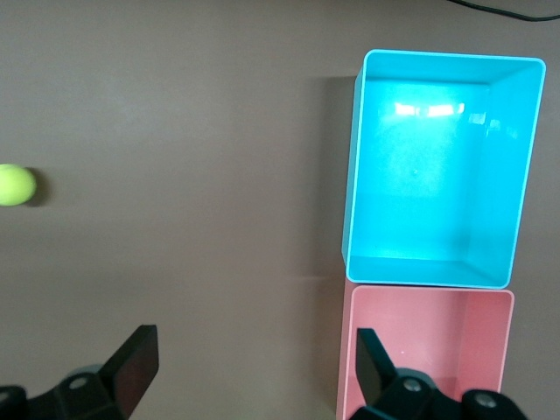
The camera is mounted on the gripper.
deeper object, the pink bin near (420, 351) vs the spot at (500, 234): pink bin near (420, 351)
line length the pink bin near (420, 351) to the spot at (311, 136) (cm): 43.5
3D distance between the spot at (500, 234) and the spot at (395, 149) (cm): 20.4
direct distance the spot at (345, 382)–the spot at (431, 125) (cm): 44.2
point-to-point distance the spot at (304, 187)–the spot at (459, 200) (cm): 26.7
the spot at (311, 136) range from camera (cm): 55.7
